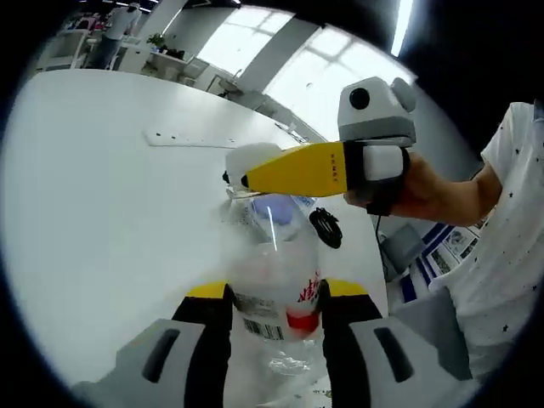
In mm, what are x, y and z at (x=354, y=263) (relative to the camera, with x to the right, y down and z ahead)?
(191, 150, 393)

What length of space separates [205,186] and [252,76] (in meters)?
3.124

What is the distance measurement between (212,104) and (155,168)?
61.0cm

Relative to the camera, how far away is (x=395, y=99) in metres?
0.117

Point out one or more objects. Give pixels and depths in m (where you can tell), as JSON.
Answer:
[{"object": "white power strip", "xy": [191, 138], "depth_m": 0.336}, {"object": "white table", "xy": [102, 212]}, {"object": "clear plastic bottle", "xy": [276, 280]}]

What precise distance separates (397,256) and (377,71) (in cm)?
254.4

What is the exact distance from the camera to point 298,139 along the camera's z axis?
1513 mm

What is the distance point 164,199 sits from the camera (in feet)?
0.618

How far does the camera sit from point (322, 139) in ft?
7.742

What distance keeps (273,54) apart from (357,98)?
3.222 m

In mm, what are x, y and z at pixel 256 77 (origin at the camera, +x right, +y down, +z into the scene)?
(-357, -2109, 2496)

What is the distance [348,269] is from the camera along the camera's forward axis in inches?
13.65

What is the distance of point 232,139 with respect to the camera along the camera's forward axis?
0.485 meters

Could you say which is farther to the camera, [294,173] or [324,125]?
[324,125]

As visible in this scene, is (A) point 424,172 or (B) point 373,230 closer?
(A) point 424,172

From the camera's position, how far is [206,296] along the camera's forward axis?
8.3cm

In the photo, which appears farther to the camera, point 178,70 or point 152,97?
point 178,70

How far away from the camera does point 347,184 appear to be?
84 mm
